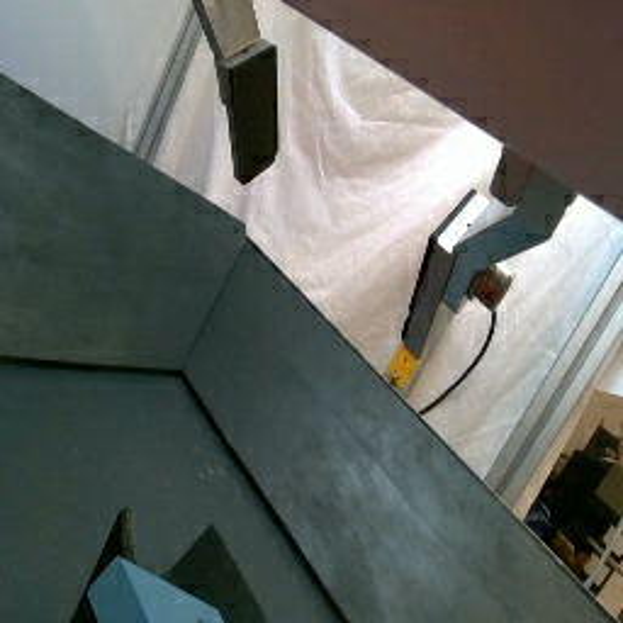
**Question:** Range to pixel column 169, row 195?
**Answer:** 0.528 meters

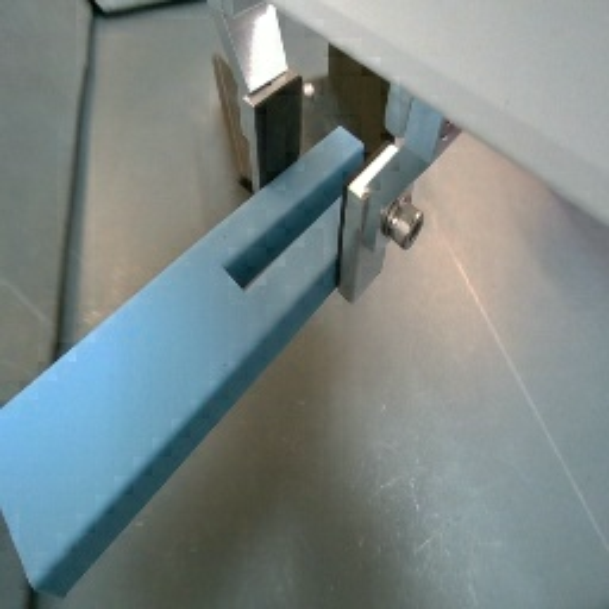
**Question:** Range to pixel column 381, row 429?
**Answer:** 0.194 meters

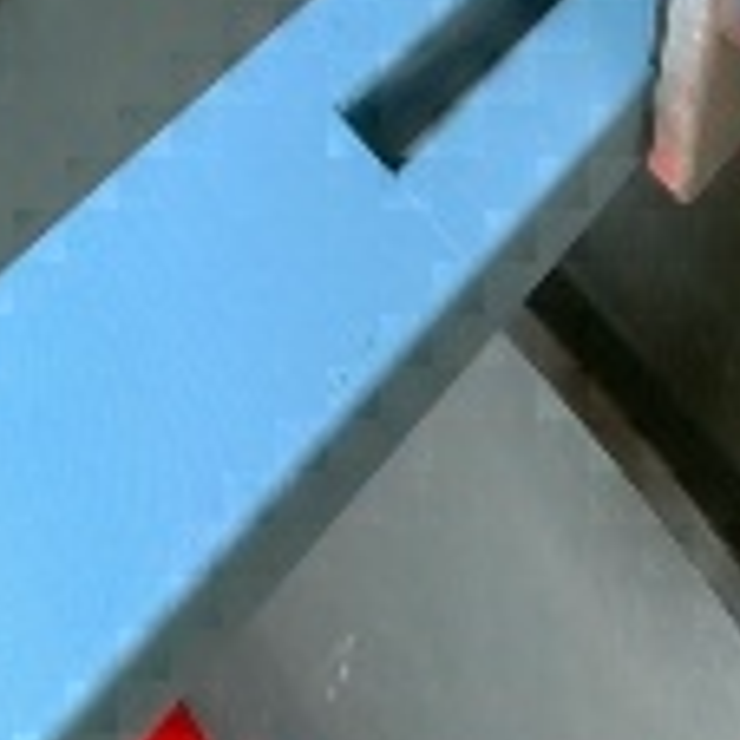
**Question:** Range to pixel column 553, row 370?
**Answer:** 0.209 meters

